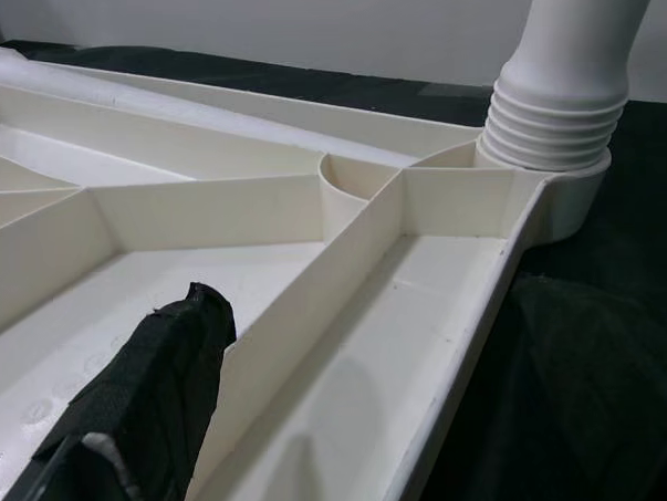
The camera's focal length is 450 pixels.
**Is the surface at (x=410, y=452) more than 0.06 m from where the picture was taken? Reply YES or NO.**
YES

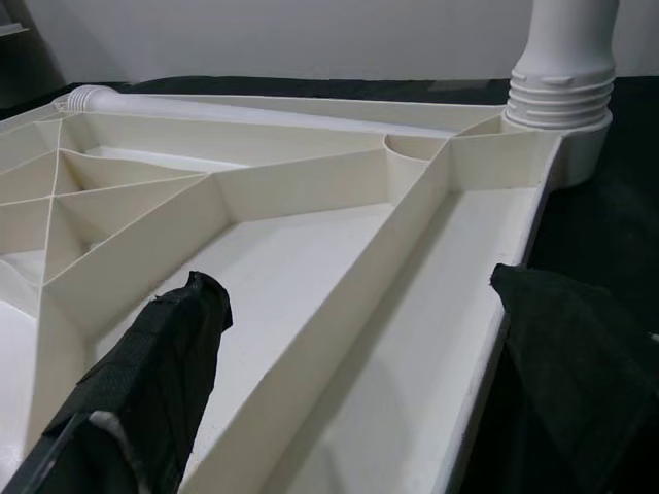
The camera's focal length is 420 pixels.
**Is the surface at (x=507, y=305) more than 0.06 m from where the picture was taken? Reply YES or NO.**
YES

